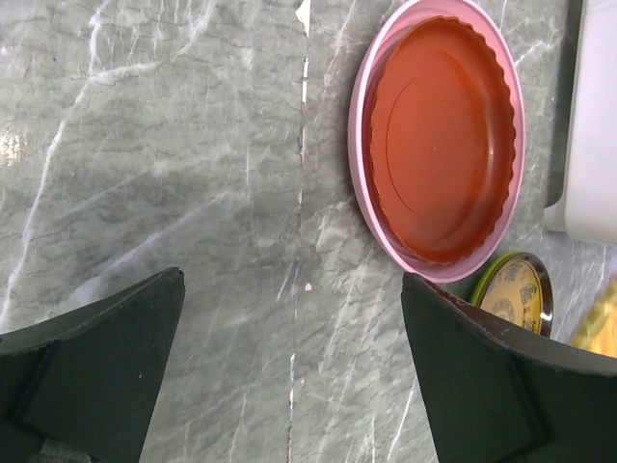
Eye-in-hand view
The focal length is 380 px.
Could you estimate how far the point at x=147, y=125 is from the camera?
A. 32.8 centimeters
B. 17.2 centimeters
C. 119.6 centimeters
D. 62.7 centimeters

B

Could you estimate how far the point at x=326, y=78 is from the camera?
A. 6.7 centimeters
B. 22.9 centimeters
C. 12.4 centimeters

B

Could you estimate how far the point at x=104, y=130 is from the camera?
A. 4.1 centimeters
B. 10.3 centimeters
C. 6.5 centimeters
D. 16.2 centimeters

D

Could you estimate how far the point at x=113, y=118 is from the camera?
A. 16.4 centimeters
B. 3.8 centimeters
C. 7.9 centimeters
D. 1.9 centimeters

A

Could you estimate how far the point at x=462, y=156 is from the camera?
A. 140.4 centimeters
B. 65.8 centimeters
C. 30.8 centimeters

C

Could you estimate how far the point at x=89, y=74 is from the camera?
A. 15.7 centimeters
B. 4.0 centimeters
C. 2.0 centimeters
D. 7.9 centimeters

A

